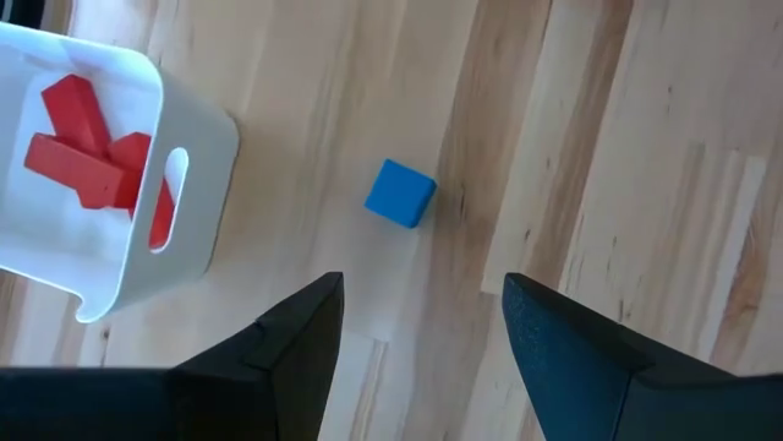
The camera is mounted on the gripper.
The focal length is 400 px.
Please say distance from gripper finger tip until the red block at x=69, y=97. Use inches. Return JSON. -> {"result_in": 12.1}
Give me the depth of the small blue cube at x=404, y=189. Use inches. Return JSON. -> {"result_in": 8.8}
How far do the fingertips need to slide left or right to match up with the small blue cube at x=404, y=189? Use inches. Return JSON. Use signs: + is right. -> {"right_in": -0.2}
